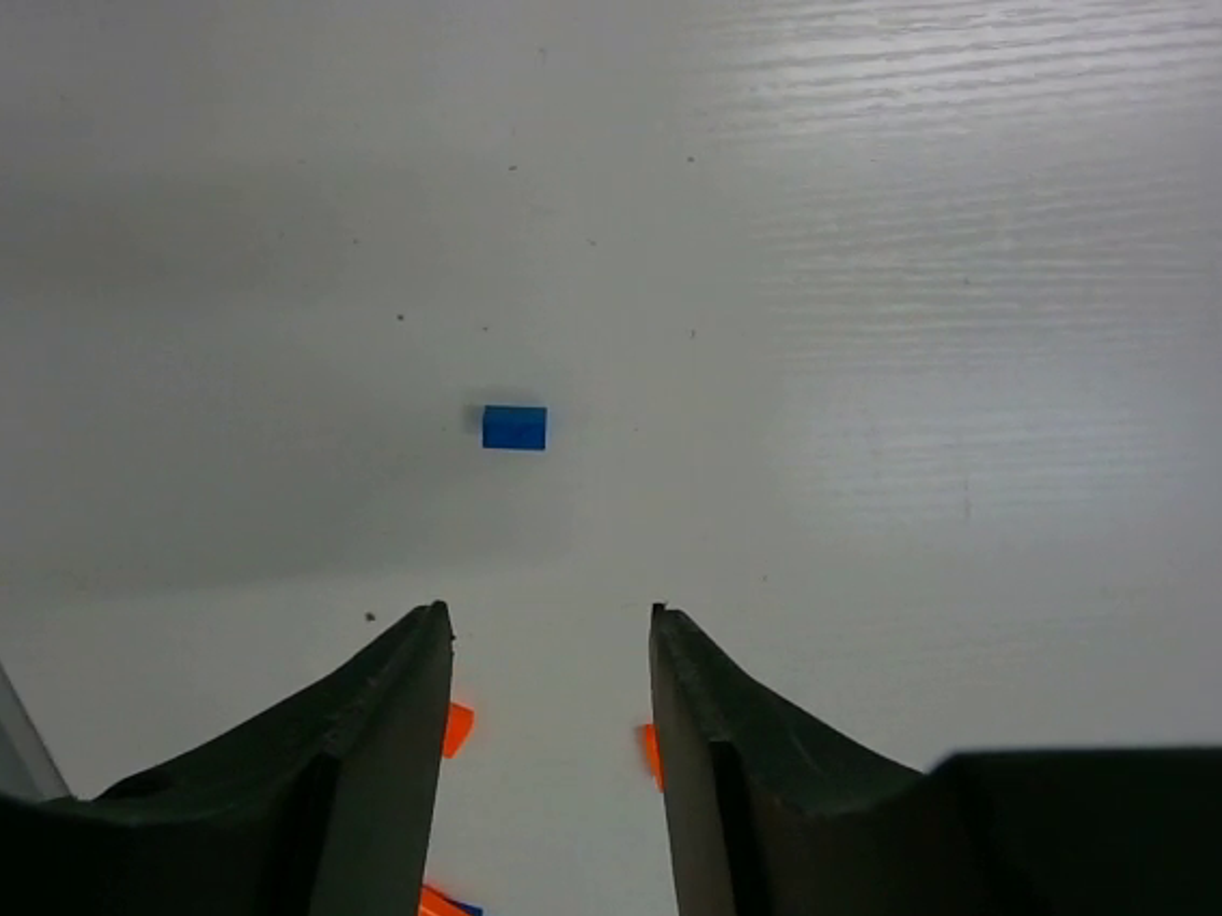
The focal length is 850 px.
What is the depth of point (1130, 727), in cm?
26.9
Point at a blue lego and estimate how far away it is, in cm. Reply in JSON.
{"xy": [516, 427], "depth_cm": 20.7}
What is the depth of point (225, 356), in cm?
20.3
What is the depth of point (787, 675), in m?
0.26
